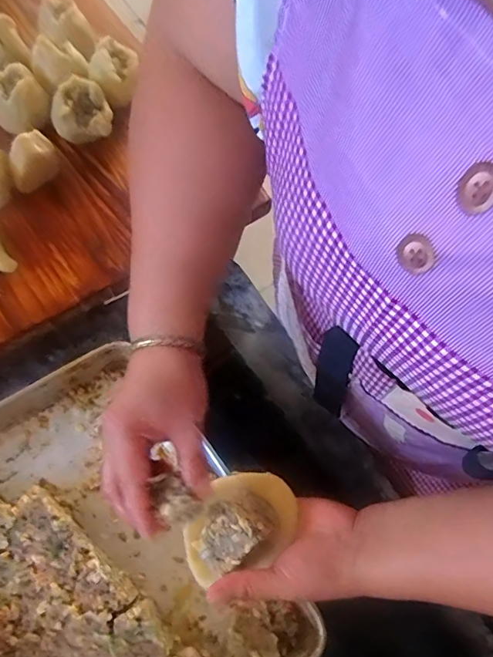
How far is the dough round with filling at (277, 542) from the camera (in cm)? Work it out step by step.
Opposite edges: (182, 532), (297, 532)
Real span ~ 9.7 cm
Span in pixels = 297 - 182 = 115 px
Focal length ~ 480 px
Depth = focal length * real span / span in pixels = 480 * 9.7 / 115 = 40.5 cm
